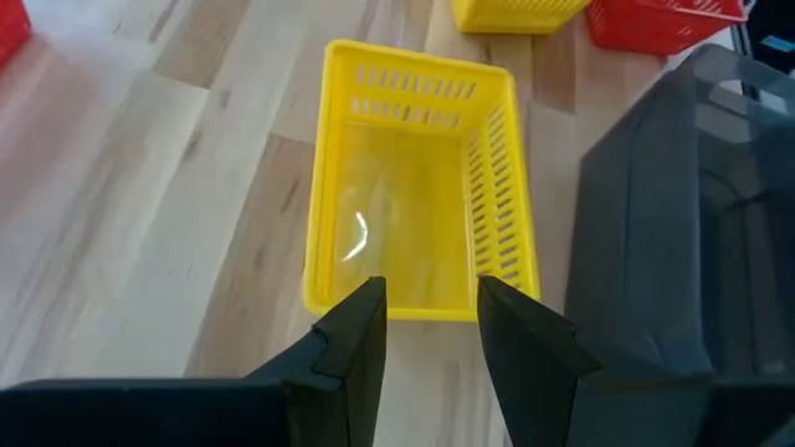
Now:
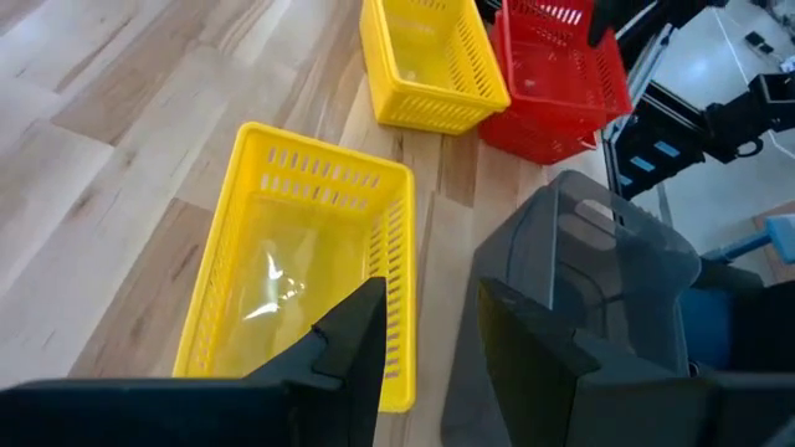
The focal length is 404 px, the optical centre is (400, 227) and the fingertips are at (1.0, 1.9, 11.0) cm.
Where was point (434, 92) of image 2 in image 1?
out of view
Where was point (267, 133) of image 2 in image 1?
[354, 49]
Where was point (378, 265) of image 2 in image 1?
[481, 180]
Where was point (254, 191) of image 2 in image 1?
[346, 117]
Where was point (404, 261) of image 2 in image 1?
[513, 171]
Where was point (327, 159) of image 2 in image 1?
[417, 72]
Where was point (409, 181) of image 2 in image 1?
[509, 86]
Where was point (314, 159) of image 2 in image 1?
[404, 74]
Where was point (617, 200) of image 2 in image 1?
[773, 75]
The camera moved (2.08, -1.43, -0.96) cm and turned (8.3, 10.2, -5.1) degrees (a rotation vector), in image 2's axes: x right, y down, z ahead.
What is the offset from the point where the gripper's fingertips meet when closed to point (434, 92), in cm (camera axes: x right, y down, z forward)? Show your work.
In image 1: out of view, so can't triangulate
Estimated depth ≈ 32.0 cm
Right of the camera = (x - centre x) * depth / focal length = (434 - 400) * 32.0 / 404 = 2.7 cm
Down from the camera = (y - centre y) * depth / focal length = (92 - 227) * 32.0 / 404 = -10.7 cm
From the fingertips = (right, down, depth) - fingertips = (2.7, -10.7, 32.0) - (1.0, 1.9, 11.0) = (1.7, -12.6, 21.0) cm
Between the fingers? no
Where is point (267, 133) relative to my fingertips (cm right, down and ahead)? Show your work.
In image 1: (354, 49)
Lens distortion: small
Corrected for the turn = (354, 49) rotated by (-8.3, -10.2, 5.1) degrees = (297, 104)
Disparity in x = 297 - 267 = 30 px
Pixels from centre = 297 - 400 = -103 px
Depth = (focal length * move right - pixels from centre * move ahead) / disparity = (404 * 2.08 - (-103) * (-0.96)) / 30 = (840.32 - 98.88) / 30 = 741.44 / 30 = 24.7 cm
Right of the camera = (x - centre x) * depth / focal length = (267 - 400) * 24.7 / 404 = -8.1 cm
Down from the camera = (y - centre y) * depth / focal length = (133 - 227) * 24.7 / 404 = -5.7 cm
From the fingertips = (right, down, depth) - fingertips = (-8.1, -5.7, 24.7) - (1.0, 1.9, 11.0) = (-9.1, -7.6, 13.7) cm
Between the fingers? no
